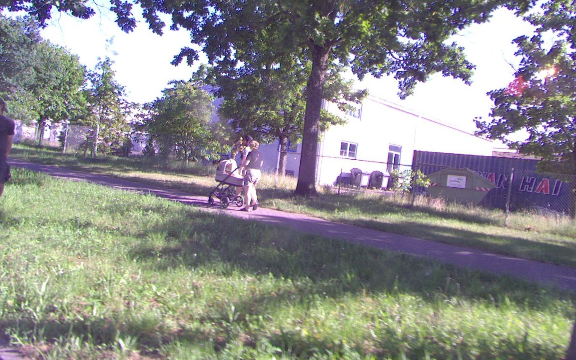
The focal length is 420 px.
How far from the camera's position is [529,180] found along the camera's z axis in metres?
21.4

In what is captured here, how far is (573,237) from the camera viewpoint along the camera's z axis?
38.7ft

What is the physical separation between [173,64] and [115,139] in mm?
15404

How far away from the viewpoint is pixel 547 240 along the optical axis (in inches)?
419

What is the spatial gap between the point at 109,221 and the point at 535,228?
11.9m

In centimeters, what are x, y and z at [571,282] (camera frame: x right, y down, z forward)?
(429, 150, 617)

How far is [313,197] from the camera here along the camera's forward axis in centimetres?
1300

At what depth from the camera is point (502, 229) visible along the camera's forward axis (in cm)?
1227

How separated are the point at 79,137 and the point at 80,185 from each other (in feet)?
61.8

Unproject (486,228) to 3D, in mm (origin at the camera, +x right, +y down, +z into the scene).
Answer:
(5643, 1332, 11646)

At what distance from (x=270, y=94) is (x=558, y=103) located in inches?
393

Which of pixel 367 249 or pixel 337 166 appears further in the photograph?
pixel 337 166

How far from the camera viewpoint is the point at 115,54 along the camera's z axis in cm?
1968

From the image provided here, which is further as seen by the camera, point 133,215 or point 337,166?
point 337,166

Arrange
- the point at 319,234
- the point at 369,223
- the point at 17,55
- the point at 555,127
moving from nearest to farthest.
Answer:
1. the point at 319,234
2. the point at 369,223
3. the point at 555,127
4. the point at 17,55

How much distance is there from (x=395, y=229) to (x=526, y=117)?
808 cm

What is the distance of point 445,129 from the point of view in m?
39.4

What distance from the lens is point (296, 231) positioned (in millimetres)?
7414

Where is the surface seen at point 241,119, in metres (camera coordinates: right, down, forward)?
(-2.22, -2.81, 20.15)

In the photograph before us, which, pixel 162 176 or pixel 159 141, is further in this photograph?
pixel 159 141

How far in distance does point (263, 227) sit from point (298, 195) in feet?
18.3

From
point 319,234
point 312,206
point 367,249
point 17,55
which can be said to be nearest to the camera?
point 367,249

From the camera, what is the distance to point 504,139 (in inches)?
599
